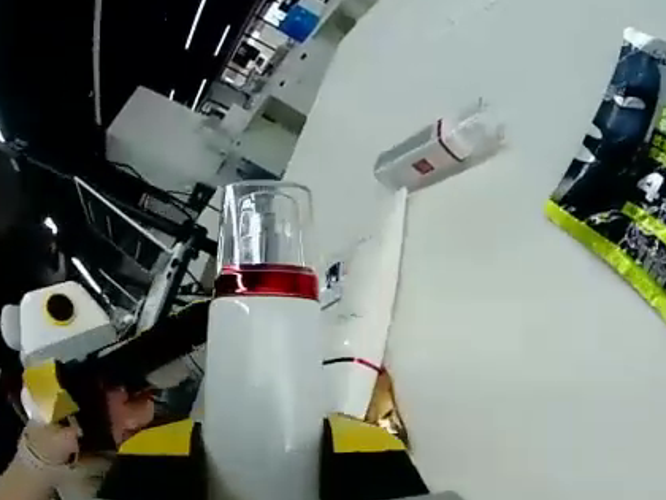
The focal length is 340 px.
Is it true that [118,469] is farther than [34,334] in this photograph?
No

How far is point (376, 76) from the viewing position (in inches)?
19.28

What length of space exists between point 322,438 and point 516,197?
0.557 feet

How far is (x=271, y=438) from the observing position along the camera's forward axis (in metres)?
0.08

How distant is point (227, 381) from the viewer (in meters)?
0.09

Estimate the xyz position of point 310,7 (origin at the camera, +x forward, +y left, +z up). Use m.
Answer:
(2.279, 0.075, 2.047)

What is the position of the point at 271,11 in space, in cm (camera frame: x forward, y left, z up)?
(437.5, 75.9, 389.2)

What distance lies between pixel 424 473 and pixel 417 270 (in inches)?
5.22

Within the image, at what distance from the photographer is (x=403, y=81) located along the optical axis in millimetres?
394

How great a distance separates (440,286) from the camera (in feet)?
0.67

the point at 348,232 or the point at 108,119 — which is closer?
the point at 348,232

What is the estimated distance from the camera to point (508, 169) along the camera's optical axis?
0.635ft

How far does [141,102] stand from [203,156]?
135.4cm

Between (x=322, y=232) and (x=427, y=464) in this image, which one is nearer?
(x=427, y=464)

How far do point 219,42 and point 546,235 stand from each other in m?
5.95

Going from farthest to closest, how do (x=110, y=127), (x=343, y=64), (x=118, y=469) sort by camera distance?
(x=110, y=127) > (x=343, y=64) > (x=118, y=469)

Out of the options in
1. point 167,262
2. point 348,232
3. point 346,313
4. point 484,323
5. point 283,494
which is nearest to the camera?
point 283,494

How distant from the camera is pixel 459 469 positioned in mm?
127

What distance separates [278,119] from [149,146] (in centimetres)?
185.6

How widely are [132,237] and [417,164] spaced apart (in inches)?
23.00

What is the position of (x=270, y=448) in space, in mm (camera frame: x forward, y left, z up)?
(82, 16, -56)

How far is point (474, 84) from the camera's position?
10.18 inches

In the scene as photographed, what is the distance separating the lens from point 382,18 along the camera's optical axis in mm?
648
